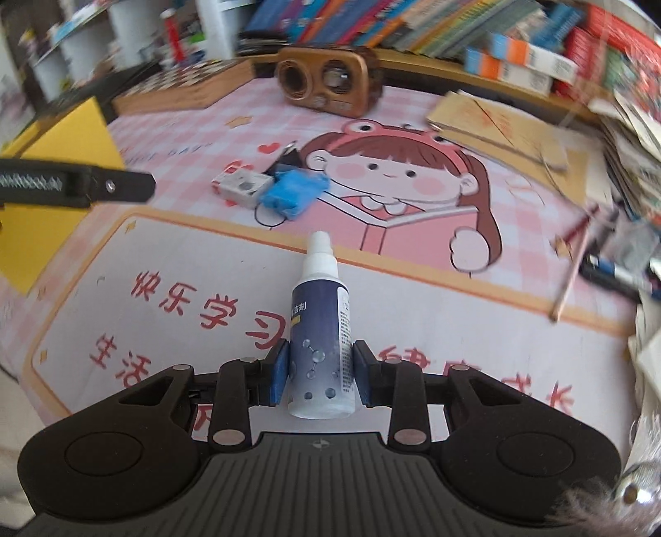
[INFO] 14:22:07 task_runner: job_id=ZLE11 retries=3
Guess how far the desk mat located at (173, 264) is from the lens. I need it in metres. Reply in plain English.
The camera sees the desk mat located at (173, 264) at a depth of 0.229 m.
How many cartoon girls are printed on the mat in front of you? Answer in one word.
One
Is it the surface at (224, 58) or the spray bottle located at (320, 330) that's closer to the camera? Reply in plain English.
Looking at the surface at (224, 58) and the spray bottle located at (320, 330), what sits nearer the lens is the spray bottle located at (320, 330).
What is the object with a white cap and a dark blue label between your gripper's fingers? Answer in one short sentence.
It is a small plastic bottle.
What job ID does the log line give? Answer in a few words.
ZLE11
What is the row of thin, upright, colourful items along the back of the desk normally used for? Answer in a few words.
Reading
